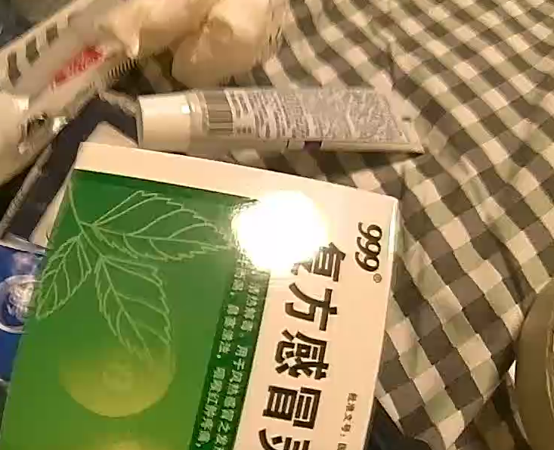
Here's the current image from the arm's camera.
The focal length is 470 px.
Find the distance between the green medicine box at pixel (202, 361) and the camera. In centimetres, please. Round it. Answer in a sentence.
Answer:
Relative to the camera, the green medicine box at pixel (202, 361) sits at a depth of 8cm.
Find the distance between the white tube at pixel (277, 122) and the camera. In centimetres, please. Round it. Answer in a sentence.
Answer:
Relative to the camera, the white tube at pixel (277, 122) sits at a depth of 18cm.
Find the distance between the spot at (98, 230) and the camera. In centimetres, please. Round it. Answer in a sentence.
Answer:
Relative to the camera, the spot at (98, 230) sits at a depth of 9cm.
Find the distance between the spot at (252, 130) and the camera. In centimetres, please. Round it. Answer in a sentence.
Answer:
Relative to the camera, the spot at (252, 130) sits at a depth of 17cm.
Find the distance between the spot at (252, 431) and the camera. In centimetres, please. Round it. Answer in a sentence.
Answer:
Relative to the camera, the spot at (252, 431) sits at a depth of 8cm.
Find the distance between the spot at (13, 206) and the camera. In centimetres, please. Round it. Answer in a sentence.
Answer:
Relative to the camera, the spot at (13, 206) sits at a depth of 15cm.
